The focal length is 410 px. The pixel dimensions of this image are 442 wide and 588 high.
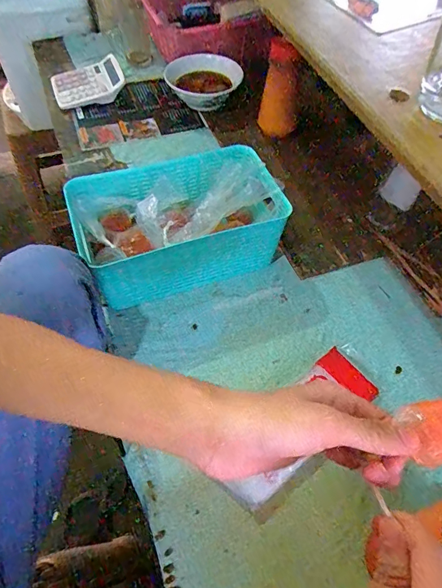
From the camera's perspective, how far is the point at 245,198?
0.61m

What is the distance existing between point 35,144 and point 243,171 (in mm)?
1204

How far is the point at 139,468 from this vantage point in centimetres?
46.5

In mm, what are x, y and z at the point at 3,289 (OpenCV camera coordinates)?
(-231, -5, 438)

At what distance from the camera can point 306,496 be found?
444 mm

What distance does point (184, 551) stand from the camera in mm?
422

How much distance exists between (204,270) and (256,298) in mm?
87

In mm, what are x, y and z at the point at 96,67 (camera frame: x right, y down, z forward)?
(-316, -576, 1052)

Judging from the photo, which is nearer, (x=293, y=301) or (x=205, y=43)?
(x=293, y=301)

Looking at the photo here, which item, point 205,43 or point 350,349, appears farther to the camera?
point 205,43

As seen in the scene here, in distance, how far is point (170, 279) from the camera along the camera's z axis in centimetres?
56.1

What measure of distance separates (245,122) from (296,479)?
777 mm

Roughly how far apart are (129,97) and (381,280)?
68.2 centimetres

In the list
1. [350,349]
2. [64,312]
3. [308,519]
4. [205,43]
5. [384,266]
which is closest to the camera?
[308,519]

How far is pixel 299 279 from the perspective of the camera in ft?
2.06

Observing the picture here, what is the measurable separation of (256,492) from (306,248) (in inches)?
14.26

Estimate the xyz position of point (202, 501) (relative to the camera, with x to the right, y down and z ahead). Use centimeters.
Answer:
(-2.0, 22.6, 45.1)

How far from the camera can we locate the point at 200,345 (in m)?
0.56

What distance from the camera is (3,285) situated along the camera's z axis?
1.433ft

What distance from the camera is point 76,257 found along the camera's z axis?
17.81 inches

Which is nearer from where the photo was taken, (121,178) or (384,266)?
(121,178)

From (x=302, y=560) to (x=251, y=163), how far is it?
494 mm

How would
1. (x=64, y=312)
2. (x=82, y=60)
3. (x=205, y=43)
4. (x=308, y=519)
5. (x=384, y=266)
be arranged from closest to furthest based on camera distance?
(x=308, y=519) → (x=64, y=312) → (x=384, y=266) → (x=205, y=43) → (x=82, y=60)
